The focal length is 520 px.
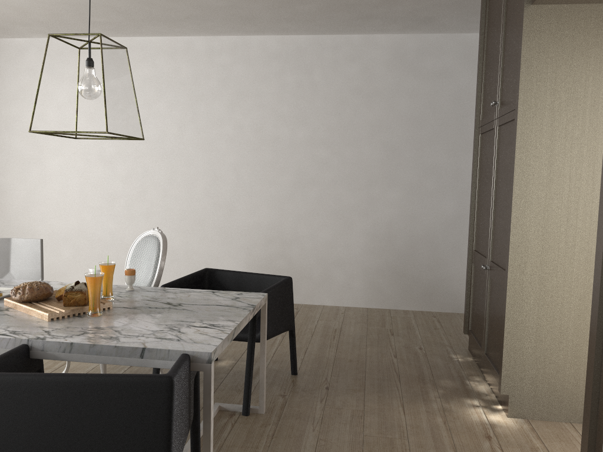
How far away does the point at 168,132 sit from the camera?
4765mm

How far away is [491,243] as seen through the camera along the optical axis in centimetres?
293

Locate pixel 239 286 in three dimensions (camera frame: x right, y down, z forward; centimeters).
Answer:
(-35, 34, 296)

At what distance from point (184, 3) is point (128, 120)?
2132 millimetres

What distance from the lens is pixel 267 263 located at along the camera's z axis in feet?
15.6

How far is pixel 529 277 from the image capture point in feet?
8.05

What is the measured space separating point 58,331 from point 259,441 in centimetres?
97

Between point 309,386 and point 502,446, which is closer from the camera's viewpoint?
point 502,446

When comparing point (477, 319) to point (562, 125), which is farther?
point (477, 319)

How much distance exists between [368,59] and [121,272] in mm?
2988

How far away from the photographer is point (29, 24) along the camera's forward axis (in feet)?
14.5

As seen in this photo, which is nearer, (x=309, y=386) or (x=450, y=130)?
(x=309, y=386)

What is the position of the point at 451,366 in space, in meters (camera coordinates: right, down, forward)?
(0.93, 0.86, 3.21)

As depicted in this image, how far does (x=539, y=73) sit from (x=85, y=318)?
7.22ft

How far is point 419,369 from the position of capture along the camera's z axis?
124 inches

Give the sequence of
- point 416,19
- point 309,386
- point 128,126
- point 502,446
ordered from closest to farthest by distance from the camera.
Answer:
point 128,126 < point 502,446 < point 309,386 < point 416,19

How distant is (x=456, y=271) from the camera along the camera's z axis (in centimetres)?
452

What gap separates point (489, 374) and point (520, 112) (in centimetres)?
146

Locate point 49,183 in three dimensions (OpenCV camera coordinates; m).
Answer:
(-2.40, -0.41, 4.96)

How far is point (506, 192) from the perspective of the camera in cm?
267

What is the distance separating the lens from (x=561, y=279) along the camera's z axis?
8.00ft

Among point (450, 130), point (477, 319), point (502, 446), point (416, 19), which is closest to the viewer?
point (502, 446)

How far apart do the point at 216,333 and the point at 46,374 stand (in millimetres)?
572
